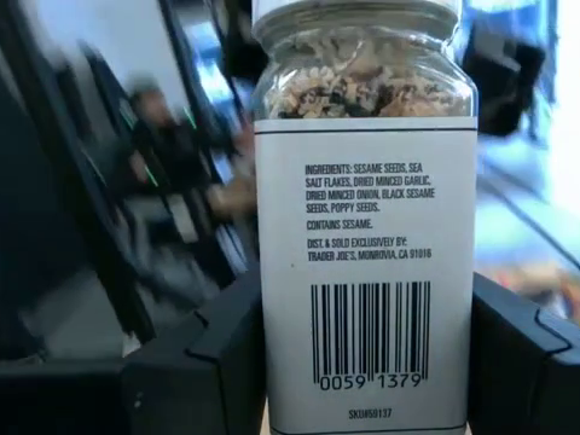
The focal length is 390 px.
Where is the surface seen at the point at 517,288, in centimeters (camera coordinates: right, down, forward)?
(42.0, 13.0, 68.7)

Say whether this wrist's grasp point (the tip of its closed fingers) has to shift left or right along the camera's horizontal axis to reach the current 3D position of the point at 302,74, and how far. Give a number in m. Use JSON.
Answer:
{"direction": "left", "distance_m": 0.018}

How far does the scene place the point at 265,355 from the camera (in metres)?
0.083

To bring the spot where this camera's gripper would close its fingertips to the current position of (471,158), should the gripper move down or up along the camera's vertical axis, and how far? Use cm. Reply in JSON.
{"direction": "up", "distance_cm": 2.9}

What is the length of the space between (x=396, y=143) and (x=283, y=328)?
0.134ft

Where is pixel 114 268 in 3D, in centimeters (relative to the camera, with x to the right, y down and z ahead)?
(-25.9, 7.6, 60.9)

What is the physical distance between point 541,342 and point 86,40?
3080 mm

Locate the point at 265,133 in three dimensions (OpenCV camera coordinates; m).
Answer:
(-0.004, -0.016, 0.073)

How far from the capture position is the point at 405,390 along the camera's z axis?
0.247ft

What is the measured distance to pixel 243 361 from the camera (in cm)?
7.1

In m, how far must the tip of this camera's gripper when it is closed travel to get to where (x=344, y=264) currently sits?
0.038

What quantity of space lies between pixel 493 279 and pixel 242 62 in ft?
2.283

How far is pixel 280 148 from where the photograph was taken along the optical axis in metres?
0.072

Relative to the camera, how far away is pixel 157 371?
44 millimetres

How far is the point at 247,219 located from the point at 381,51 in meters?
1.743

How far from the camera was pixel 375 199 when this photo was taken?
71 millimetres

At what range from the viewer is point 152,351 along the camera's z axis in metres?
0.062

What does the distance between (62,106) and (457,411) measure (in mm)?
585

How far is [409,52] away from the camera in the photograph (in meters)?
0.072

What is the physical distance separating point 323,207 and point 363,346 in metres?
0.028

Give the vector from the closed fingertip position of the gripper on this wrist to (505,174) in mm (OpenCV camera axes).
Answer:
(1915, -403, 3241)

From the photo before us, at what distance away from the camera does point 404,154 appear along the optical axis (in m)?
0.071
